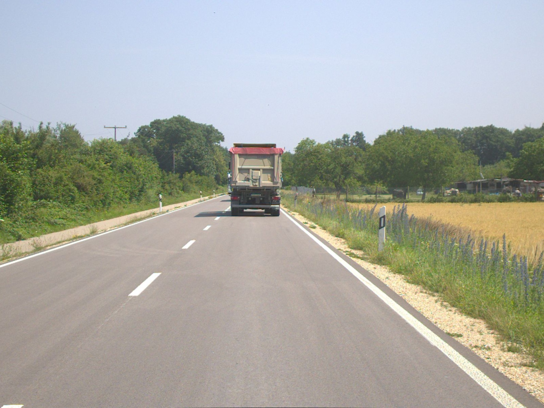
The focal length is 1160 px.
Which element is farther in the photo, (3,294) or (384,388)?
(3,294)

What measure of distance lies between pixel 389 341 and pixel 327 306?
11.4 feet

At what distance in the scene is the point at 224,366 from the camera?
392 inches

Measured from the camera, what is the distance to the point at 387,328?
496 inches

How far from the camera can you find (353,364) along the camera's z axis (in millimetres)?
9955

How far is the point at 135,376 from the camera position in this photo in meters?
9.52

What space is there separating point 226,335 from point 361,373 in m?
2.49

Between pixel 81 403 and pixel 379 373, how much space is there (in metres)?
2.62

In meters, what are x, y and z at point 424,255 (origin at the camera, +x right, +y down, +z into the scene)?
(3.01, 1.02, 23.02)

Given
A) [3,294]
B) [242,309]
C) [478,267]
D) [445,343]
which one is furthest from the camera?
[478,267]

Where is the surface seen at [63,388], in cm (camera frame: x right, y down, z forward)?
(-155, 137, 869)

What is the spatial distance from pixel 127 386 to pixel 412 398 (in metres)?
2.15

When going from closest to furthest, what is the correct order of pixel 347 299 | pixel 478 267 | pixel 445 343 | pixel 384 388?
1. pixel 384 388
2. pixel 445 343
3. pixel 347 299
4. pixel 478 267

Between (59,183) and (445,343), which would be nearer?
(445,343)

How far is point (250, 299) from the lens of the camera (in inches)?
612

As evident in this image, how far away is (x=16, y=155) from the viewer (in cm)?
4661

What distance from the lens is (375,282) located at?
18270 millimetres

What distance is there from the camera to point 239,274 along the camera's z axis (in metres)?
19.6

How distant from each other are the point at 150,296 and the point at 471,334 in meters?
5.05

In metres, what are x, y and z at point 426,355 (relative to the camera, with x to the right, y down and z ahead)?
(1.41, 1.37, 10.57)

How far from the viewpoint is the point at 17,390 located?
877 cm

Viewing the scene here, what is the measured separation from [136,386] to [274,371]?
4.38 ft

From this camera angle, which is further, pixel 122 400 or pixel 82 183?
pixel 82 183
